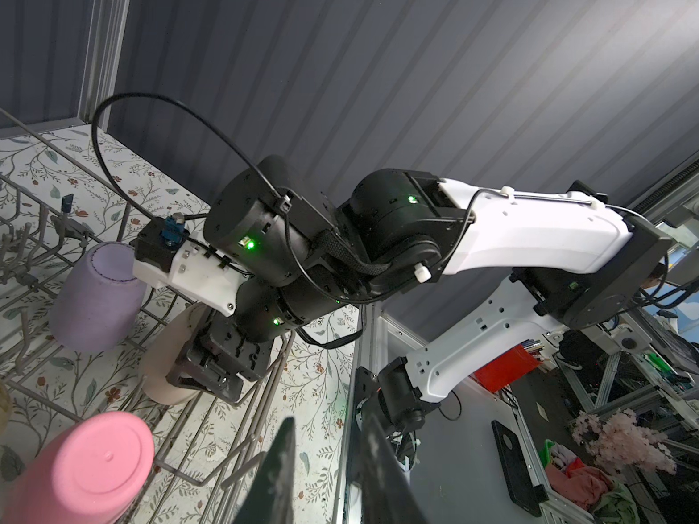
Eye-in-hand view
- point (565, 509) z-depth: 70.4 cm.
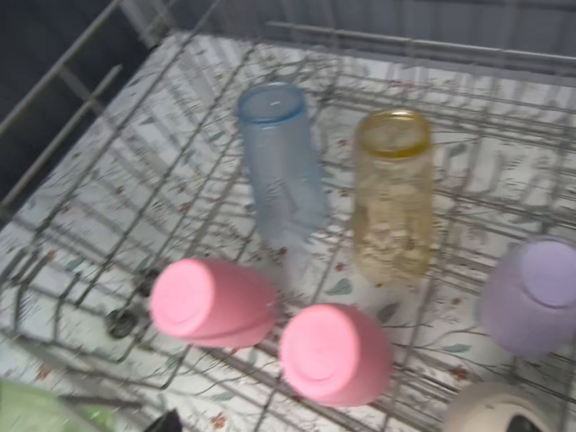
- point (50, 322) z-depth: 53.1 cm.
